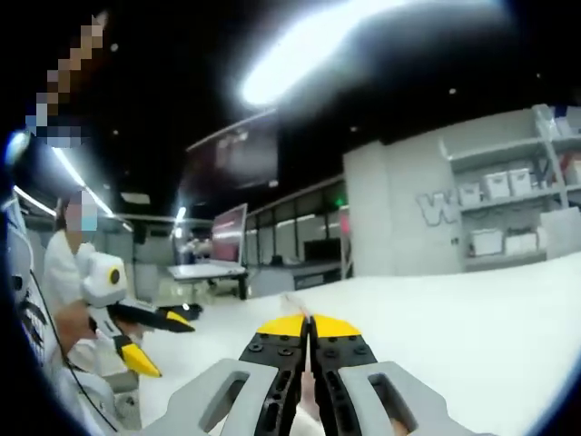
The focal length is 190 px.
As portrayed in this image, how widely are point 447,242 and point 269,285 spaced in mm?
2508

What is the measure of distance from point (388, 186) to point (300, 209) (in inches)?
81.61

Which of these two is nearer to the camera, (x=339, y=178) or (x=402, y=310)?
(x=402, y=310)

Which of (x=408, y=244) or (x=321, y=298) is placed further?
(x=408, y=244)

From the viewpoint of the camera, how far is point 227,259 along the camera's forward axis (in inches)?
28.65

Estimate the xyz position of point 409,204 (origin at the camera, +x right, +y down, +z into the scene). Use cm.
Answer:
(155.3, -30.1, 249.2)

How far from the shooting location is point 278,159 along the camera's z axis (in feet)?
2.175

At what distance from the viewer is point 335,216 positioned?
12.013 ft

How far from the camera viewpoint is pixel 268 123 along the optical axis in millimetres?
696

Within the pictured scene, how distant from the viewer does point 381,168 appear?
266.9cm

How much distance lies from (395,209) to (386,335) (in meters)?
2.650

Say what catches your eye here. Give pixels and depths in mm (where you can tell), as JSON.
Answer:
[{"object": "bag", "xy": [293, 303]}, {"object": "person", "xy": [64, 272]}, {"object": "monitor", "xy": [227, 238], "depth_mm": 763}]

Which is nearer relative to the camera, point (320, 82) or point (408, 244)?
point (320, 82)

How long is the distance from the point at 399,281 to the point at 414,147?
8.184 feet

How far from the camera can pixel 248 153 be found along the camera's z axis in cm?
71.2

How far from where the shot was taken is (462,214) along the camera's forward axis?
6.135 feet

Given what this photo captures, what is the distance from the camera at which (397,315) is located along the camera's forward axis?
16.67 inches

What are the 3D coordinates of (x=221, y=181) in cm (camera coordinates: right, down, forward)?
(-35.3, -19.0, 75.7)
